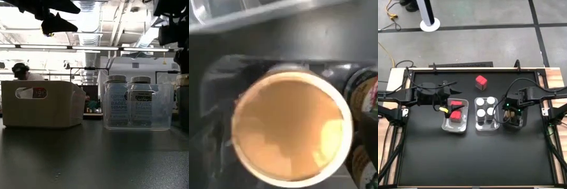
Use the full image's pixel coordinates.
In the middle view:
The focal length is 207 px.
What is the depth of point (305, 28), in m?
0.20
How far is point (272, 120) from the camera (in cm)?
9.5
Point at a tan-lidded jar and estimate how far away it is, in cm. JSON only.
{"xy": [289, 129], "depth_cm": 9.5}
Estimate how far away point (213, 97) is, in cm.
21.5
